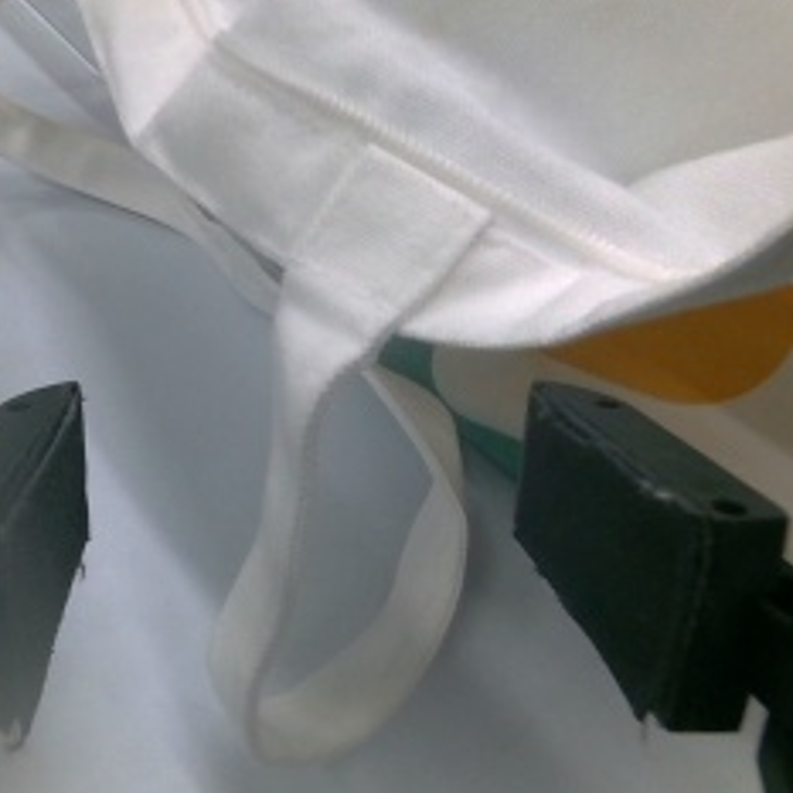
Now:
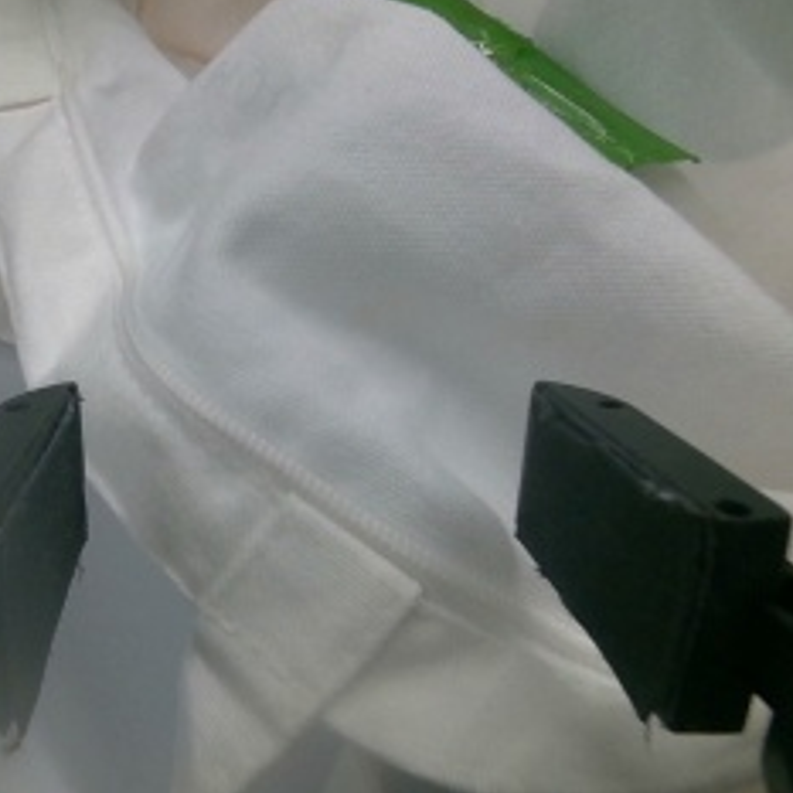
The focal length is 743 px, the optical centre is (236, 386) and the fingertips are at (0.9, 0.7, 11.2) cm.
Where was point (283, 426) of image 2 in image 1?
[363, 87]
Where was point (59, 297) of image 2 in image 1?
[154, 71]
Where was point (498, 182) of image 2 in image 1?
out of view
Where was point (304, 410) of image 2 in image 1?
[382, 71]
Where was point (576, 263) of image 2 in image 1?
out of view
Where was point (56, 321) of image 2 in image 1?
[152, 88]
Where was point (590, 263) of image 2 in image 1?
out of view
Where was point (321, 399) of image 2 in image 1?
[397, 61]
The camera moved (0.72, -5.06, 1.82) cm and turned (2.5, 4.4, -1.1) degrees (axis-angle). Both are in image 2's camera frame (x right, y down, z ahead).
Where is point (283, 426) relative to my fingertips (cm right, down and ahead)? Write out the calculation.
In image 1: (363, 87)
Lens distortion: small
Without the rotation = (363, 87) rotated by (-2.5, -4.4, 1.1) degrees = (309, 129)
Parallax in y = 129 - 426 = -297 px
Pixels from centre = 129 - 386 = -257 px
Depth = (focal length × move down - pixels from centre × move ahead) / parallax = (743 × (-5.06) - (-257) × 1.82) / (-297) = (-3759.58 - (-467.74)) / (-297) = -3291.84 / (-297) = 11.1 cm
Right of the camera = (x - centre x) × depth / focal length = (283 - 236) × 11.1 / 743 = 0.7 cm
Down from the camera = (y - centre y) × depth / focal length = (426 - 386) × 11.1 / 743 = 0.6 cm
Offset = (right, down, depth) - fingertips = (0.7, 0.6, 11.1) - (0.9, 0.7, 11.2) = (-0.2, -0.1, -0.1) cm
Would the fingertips close on that exact spot? yes
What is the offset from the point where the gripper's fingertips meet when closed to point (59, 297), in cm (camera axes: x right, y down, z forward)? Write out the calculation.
In image 1: (154, 71)
Lens distortion: small
Without the rotation = (154, 71) rotated by (-2.5, -4.4, 1.1) degrees = (103, 103)
Parallax in y = 103 - 297 = -194 px
Pixels from centre = 103 - 386 = -283 px
Depth = (focal length × move down - pixels from centre × move ahead) / parallax = (743 × (-5.06) - (-283) × 1.82) / (-194) = (-3759.58 - (-515.06)) / (-194) = -3244.52 / (-194) = 16.7 cm
Right of the camera = (x - centre x) × depth / focal length = (59 - 236) × 16.7 / 743 = -4.0 cm
Down from the camera = (y - centre y) × depth / focal length = (297 - 386) × 16.7 / 743 = -2.0 cm
Offset = (right, down, depth) - fingertips = (-4.0, -2.0, 16.7) - (0.9, 0.7, 11.2) = (-4.9, -2.7, 5.5) cm
Would the fingertips close on that exact spot? no
